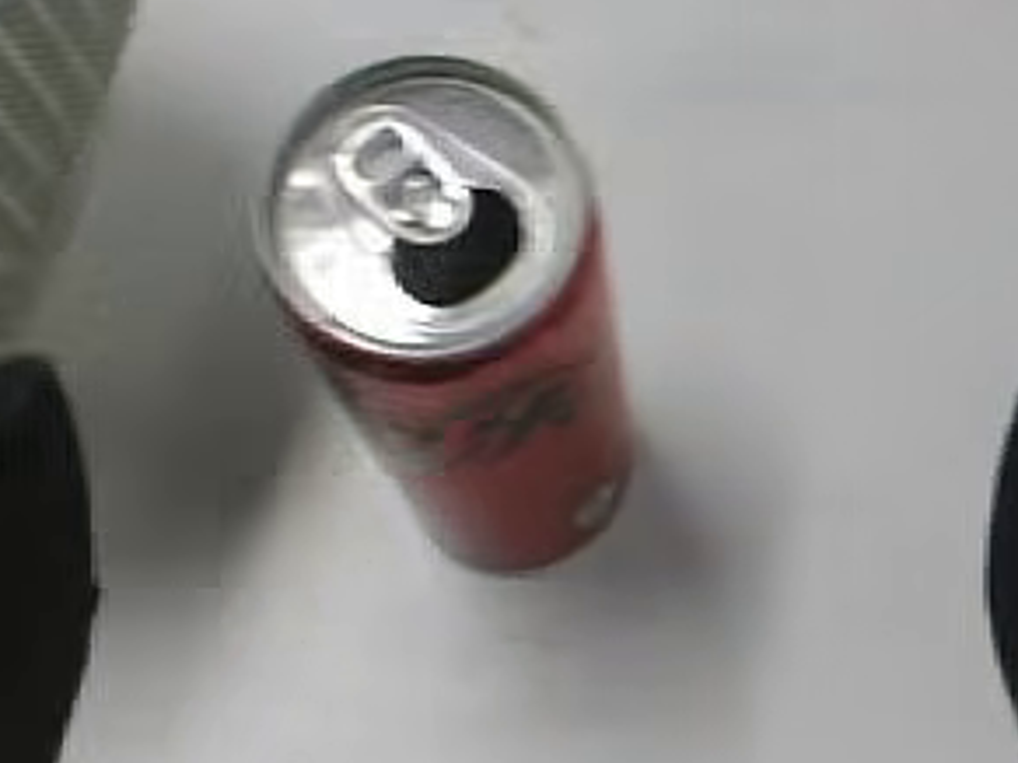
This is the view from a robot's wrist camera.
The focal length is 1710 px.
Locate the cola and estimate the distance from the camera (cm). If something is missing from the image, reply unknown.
<460, 309>, 26.4 centimeters
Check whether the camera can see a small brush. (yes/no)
No
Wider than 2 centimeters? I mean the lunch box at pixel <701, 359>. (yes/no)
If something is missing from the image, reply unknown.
unknown
